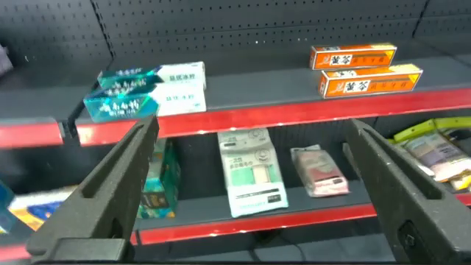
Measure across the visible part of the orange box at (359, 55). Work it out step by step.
Actual size: about 19.6 cm
Edges: (310, 58), (394, 54)
Apparent size = sqrt((394 - 310)^2 + (58 - 54)^2) = 84 px
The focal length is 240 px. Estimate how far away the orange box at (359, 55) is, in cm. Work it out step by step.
Depth = focal length * actual size / apparent size = 240 * 19.6 / 84 = 56.0 cm
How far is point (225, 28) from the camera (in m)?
0.642
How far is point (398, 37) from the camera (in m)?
0.725
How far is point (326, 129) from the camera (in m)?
0.915
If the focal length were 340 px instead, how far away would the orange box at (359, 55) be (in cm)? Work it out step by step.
Depth = focal length * actual size / apparent size = 340 * 19.6 / 84 = 79.3 cm
